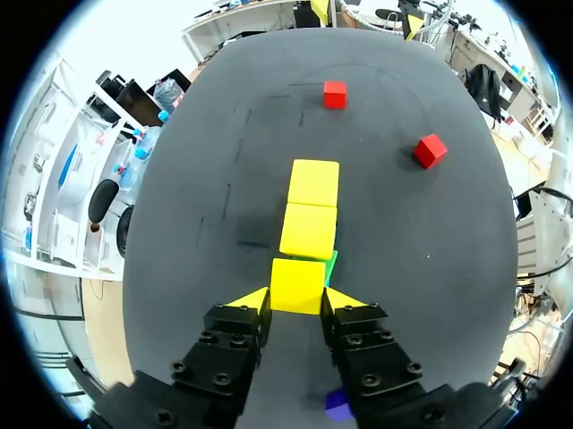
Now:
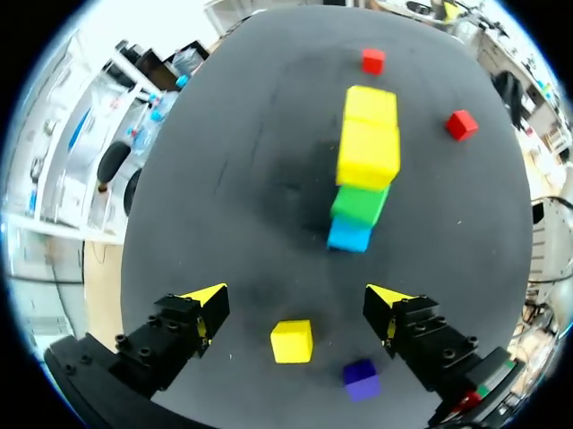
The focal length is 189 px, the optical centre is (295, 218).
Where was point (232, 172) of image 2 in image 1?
[208, 229]
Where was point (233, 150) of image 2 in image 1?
[207, 207]
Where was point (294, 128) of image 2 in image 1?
[259, 182]
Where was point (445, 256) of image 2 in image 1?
[412, 290]
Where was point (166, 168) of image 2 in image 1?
[151, 221]
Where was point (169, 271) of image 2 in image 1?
[167, 315]
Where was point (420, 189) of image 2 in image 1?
[383, 230]
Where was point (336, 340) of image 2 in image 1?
[313, 369]
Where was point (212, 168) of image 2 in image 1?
[191, 225]
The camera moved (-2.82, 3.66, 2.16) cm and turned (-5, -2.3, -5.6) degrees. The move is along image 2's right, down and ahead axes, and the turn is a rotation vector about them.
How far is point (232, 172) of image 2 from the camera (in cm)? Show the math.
Same point in image 1: (208, 229)
Lens distortion: too large to triangulate
Estimated depth ≈ 20.1 cm
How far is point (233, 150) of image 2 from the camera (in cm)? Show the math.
Same point in image 1: (207, 207)
Lens distortion: too large to triangulate
Estimated depth ≈ 20.7 cm
